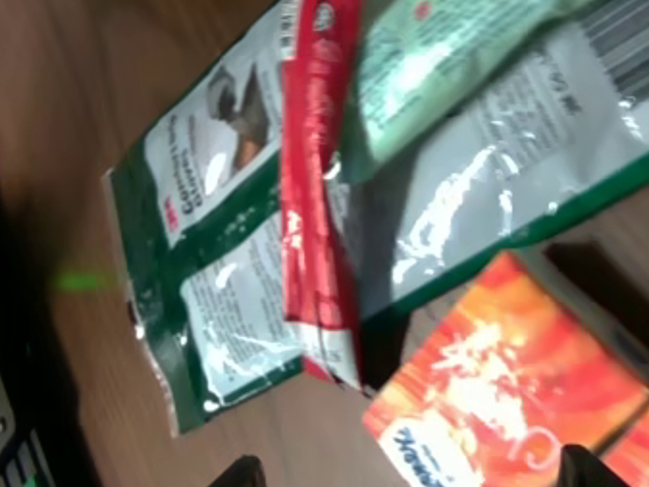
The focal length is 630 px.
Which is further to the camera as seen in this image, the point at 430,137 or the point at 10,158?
the point at 10,158

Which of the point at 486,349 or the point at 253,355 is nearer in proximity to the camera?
the point at 486,349

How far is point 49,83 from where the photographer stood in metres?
0.388

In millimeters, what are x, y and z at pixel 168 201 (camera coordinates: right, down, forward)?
(-68, -18, 287)

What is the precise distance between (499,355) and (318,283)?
65 millimetres

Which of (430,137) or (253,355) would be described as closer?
(430,137)

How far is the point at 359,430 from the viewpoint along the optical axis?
0.224 meters

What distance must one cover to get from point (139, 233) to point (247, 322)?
0.091 m

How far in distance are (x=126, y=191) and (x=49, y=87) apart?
0.359ft

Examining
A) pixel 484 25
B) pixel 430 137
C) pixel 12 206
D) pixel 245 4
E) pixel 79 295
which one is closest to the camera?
pixel 484 25

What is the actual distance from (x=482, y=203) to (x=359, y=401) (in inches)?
3.48

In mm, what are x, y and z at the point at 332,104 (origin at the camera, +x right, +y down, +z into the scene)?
(3, -40, 182)

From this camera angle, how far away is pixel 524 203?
6.81 inches

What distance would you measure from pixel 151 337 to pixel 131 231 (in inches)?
2.12

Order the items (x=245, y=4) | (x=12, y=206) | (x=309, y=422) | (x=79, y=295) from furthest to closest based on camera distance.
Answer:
(x=12, y=206), (x=79, y=295), (x=245, y=4), (x=309, y=422)

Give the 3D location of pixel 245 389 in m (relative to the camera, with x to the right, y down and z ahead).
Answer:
(-0.032, 0.060, 0.258)

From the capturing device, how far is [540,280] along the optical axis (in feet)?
0.506

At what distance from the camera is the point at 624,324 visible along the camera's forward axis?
6.37 inches

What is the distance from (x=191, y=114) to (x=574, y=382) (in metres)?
0.199

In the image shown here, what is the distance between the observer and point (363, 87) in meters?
0.182

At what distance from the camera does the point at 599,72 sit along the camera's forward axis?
0.158 metres

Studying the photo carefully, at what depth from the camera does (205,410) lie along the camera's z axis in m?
0.279

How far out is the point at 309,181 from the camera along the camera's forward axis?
0.189m
